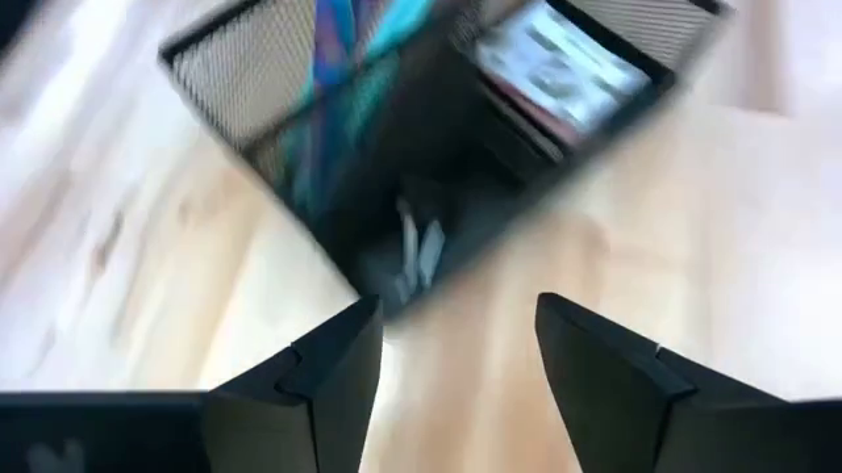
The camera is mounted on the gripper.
- From the end effector's own viewpoint, up or down to point at the organizer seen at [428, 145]?
- up
- From the fingertips, how far forward (along the gripper axis) is the organizer (centimetres)?
- around 9.7cm
- By how much, and which way, is the organizer off to the side of the gripper (centimetres)?
- left 0.9cm
